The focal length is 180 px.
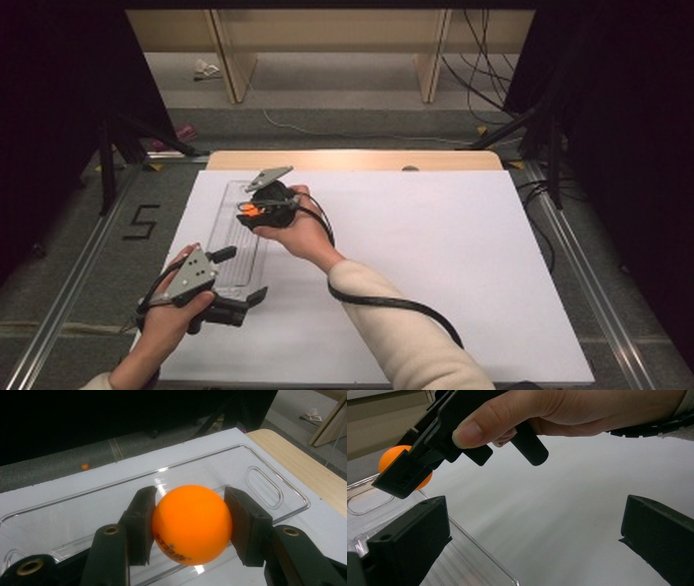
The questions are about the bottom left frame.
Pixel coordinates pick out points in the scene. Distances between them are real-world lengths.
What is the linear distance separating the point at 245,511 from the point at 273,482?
14.8 cm

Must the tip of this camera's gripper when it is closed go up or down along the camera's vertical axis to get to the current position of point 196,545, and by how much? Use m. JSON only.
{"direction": "down", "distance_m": 0.018}

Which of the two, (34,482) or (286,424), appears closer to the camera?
(34,482)

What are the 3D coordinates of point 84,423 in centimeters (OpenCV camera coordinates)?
(-50.1, -36.4, 100.3)

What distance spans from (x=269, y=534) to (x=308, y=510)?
22.9cm

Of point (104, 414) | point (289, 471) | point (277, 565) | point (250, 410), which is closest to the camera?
point (277, 565)

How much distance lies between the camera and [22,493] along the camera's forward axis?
25.2cm

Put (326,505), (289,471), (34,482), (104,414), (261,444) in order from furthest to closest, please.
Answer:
1. (34,482)
2. (104,414)
3. (261,444)
4. (289,471)
5. (326,505)

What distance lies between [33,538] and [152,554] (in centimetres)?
12.0

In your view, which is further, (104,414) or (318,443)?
(318,443)

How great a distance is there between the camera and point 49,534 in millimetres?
186

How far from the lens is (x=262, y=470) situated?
0.680ft

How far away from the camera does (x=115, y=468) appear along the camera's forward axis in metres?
0.292

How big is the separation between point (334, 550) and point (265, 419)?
1.759 m

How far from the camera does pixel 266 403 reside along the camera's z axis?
1.216 meters

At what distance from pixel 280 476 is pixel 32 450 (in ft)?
3.999

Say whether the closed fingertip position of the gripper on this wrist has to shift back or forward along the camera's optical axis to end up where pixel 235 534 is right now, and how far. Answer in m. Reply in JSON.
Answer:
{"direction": "back", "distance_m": 0.031}

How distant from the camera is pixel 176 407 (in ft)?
3.890

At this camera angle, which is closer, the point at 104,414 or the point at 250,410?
the point at 104,414

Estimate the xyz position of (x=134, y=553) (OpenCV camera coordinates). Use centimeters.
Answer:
(-1.6, 2.7, 7.2)

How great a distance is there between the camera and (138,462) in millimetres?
301

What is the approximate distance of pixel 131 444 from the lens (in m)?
1.331

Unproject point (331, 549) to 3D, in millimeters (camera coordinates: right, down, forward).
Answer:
(186, 73, 209)

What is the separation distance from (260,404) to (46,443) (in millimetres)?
1379

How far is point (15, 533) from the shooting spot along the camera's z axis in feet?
0.511

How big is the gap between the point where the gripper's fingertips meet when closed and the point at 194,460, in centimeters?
9.5

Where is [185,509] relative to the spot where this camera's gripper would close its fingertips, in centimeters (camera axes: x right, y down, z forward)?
(-0.3, 0.3, -3.4)
